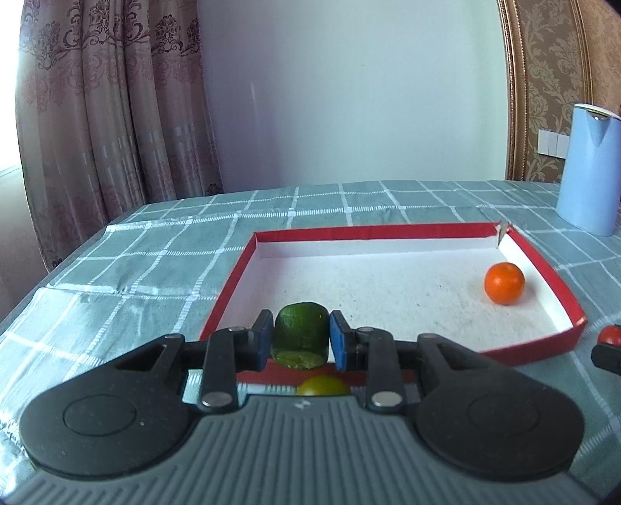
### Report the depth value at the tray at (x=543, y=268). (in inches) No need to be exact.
~9 in

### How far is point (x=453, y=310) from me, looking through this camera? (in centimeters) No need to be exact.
~24 cm

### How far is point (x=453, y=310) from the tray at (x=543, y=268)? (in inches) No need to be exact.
~5 in

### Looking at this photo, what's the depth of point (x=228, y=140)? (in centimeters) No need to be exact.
~120 cm

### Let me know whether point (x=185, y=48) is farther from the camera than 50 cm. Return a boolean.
True

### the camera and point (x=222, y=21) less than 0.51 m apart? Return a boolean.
False

